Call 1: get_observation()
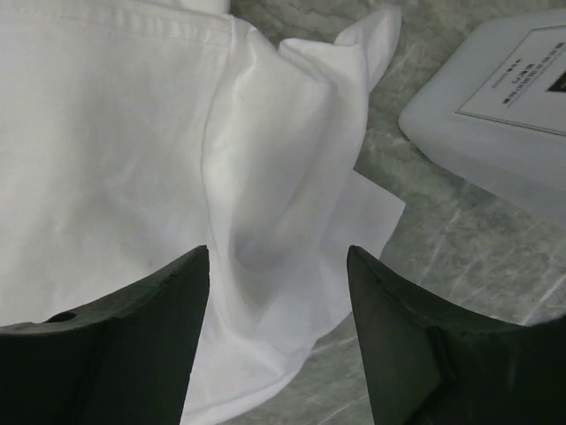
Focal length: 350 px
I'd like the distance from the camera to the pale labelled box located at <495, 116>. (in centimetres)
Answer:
14.0
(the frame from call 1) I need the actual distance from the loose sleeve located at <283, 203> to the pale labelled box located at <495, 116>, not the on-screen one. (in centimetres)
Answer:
9.4
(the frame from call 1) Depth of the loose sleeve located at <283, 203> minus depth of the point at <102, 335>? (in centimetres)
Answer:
8.3
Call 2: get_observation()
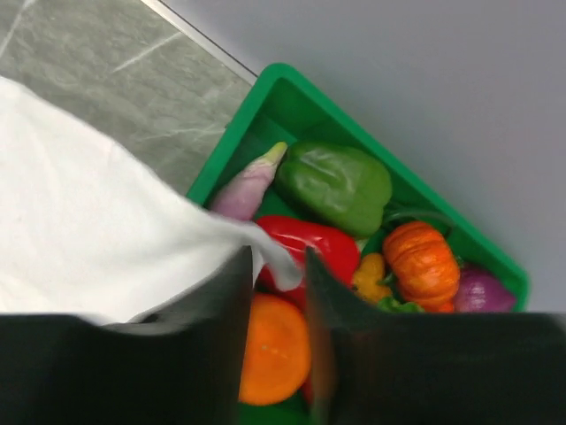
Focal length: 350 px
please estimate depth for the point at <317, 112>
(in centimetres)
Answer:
27.0
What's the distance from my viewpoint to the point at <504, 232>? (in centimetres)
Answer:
33.0
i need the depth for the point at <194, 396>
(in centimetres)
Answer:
6.8
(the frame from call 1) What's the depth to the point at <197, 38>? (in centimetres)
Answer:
13.8
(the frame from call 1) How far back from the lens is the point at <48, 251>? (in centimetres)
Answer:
13.2
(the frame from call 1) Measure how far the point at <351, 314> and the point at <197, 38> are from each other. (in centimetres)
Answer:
21.0
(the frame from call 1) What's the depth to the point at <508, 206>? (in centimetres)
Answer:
24.9
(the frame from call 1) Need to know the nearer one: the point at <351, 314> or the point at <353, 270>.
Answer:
point at <353, 270>
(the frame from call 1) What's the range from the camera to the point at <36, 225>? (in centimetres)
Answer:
12.7
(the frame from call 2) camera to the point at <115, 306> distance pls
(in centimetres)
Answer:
20.8
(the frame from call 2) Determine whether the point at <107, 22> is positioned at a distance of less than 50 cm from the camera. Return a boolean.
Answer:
True
